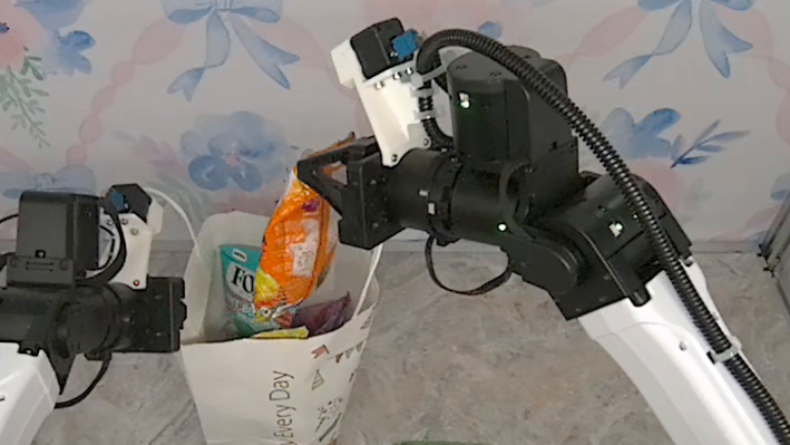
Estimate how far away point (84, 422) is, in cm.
104.5
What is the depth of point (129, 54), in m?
1.03
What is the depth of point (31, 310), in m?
0.56
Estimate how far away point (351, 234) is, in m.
0.59
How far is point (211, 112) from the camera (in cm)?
110.0
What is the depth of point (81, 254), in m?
0.64
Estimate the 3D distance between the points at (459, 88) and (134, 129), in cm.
72.4
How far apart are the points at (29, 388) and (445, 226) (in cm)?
29.3
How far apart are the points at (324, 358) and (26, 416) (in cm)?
33.7
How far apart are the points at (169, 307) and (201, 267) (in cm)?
16.9
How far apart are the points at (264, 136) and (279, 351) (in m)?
0.44
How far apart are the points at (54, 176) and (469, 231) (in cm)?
79.9
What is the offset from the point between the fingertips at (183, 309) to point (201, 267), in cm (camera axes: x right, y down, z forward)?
1.0, -4.6, 5.1
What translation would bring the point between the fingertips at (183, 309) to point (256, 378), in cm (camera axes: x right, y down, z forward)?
7.4, 6.8, -1.2
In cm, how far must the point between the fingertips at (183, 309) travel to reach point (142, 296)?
10.5
